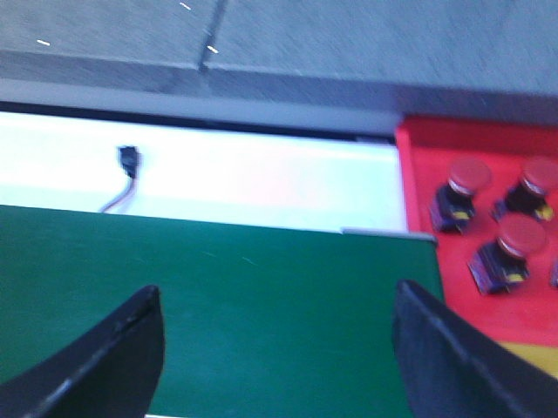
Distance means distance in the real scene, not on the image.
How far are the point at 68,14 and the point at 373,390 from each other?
494 mm

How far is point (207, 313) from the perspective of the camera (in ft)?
1.011

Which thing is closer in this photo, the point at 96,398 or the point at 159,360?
the point at 96,398

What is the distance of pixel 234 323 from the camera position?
0.998 ft

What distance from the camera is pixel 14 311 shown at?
0.306 metres

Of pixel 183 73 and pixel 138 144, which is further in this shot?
pixel 138 144

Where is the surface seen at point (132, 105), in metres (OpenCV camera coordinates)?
(-0.171, -0.111, 0.514)

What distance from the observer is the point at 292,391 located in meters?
0.278

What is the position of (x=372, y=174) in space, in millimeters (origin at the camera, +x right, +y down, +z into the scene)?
(108, -27, 482)

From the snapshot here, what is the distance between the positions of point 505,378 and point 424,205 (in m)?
0.402

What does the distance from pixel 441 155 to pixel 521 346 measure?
0.231 metres

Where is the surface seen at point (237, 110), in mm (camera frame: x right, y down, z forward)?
(-45, -103, 498)

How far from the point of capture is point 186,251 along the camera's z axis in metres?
0.337

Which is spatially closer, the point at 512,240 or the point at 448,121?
the point at 512,240

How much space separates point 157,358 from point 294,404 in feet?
0.641

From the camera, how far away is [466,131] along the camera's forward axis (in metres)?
0.475

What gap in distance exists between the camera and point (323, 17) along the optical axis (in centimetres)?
49.9

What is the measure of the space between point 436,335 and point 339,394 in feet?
0.701

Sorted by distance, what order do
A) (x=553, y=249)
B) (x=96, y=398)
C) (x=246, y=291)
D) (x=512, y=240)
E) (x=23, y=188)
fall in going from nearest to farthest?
(x=96, y=398) → (x=246, y=291) → (x=512, y=240) → (x=553, y=249) → (x=23, y=188)

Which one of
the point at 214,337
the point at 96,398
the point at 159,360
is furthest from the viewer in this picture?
the point at 214,337

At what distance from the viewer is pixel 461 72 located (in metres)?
0.441

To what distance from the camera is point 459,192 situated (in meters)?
0.388

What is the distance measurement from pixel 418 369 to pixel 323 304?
22.0cm
